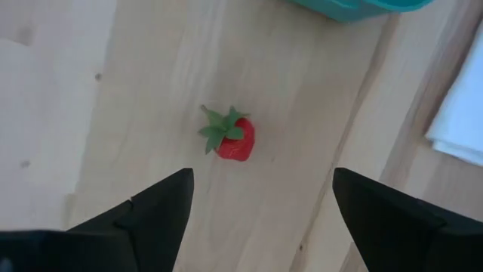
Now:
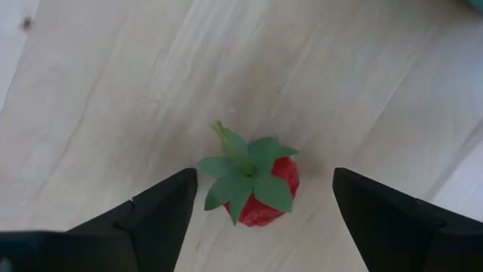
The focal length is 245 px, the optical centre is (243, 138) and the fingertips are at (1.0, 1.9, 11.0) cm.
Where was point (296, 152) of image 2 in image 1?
[248, 114]
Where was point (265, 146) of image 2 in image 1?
[232, 114]
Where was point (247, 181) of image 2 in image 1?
[223, 133]
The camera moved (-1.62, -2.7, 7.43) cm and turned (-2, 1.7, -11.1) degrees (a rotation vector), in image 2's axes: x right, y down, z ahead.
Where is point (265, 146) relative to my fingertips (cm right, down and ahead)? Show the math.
In image 1: (232, 114)
Lens distortion: small
Without the rotation = (232, 114) rotated by (2, -1.7, 11.1) degrees = (230, 103)
Shift in y = 103 - 146 = -43 px
Pixels from centre = 103 - 138 = -35 px
Depth = (focal length * move down - pixels from centre * move ahead) / shift = (245 * (-2.7) - (-35) * 7.43) / (-43) = (-661.5 - (-260.05)) / (-43) = -401.45 / (-43) = 9.3 cm
Right of the camera = (x - centre x) * depth / focal length = (265 - 243) * 9.3 / 245 = 0.8 cm
Down from the camera = (y - centre y) * depth / focal length = (146 - 138) * 9.3 / 245 = 0.3 cm
Offset = (right, down, depth) - fingertips = (0.8, 0.3, 9.3) - (1.0, 1.9, 11.0) = (-0.2, -1.6, -1.7) cm
Between the fingers? no
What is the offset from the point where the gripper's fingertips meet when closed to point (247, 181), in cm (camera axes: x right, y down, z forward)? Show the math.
In image 1: (223, 133)
Lens distortion: small
Without the rotation = (223, 133) rotated by (2, -1.7, 11.1) degrees = (218, 120)
Shift in y = 120 - 181 = -61 px
Pixels from centre = 120 - 138 = -18 px
Depth = (focal length * move down - pixels from centre * move ahead) / shift = (245 * (-2.7) - (-18) * 7.43) / (-61) = (-661.5 - (-133.74)) / (-61) = -527.76 / (-61) = 8.7 cm
Right of the camera = (x - centre x) * depth / focal length = (247 - 243) * 8.7 / 245 = 0.1 cm
Down from the camera = (y - centre y) * depth / focal length = (181 - 138) * 8.7 / 245 = 1.5 cm
Offset = (right, down, depth) - fingertips = (0.1, 1.5, 8.7) - (1.0, 1.9, 11.0) = (-0.9, -0.4, -2.3) cm
Between the fingers? maybe
